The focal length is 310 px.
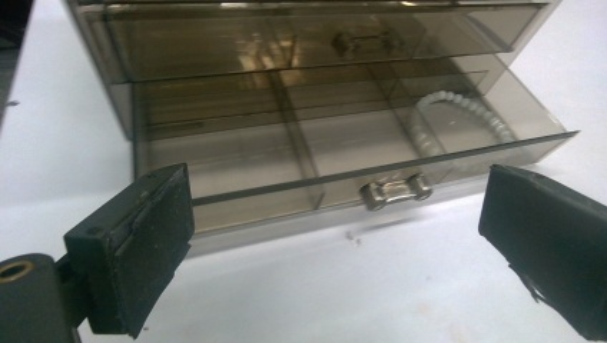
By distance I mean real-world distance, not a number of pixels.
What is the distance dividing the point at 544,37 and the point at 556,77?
71mm

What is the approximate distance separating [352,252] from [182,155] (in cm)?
9.7

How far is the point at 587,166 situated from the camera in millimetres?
201

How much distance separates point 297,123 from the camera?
0.593 ft

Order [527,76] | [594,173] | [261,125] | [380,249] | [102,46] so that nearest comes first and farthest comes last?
1. [102,46]
2. [380,249]
3. [261,125]
4. [594,173]
5. [527,76]

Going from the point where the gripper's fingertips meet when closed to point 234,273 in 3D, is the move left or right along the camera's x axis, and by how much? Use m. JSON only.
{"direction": "left", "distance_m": 0.039}

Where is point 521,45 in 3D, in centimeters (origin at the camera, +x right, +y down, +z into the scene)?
(13.5, -7.9, 19.1)

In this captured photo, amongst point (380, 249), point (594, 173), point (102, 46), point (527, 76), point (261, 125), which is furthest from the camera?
point (527, 76)

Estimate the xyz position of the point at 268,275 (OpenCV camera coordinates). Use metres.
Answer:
(-0.015, 0.044, 0.131)

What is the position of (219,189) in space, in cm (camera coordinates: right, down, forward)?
(-4.1, 0.9, 15.1)

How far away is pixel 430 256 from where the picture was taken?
0.146 metres

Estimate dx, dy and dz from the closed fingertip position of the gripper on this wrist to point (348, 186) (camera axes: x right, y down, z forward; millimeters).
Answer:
(10, 5, 26)

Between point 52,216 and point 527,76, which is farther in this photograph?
point 527,76

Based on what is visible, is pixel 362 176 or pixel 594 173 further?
pixel 594 173

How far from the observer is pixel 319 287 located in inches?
5.15

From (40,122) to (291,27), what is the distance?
139 millimetres

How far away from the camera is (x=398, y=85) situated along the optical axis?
20.6 cm

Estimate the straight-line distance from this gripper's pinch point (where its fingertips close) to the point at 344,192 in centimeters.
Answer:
3.2

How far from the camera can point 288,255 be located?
137mm

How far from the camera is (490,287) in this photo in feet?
0.467

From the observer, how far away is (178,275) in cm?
12.6

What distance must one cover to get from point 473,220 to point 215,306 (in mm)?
133

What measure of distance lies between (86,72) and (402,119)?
0.195 metres

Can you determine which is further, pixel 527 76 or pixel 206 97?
pixel 527 76

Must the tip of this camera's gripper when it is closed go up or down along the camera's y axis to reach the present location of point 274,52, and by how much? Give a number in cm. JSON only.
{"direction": "up", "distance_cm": 5.6}

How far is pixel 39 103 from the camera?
167 mm

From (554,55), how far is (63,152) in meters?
0.387
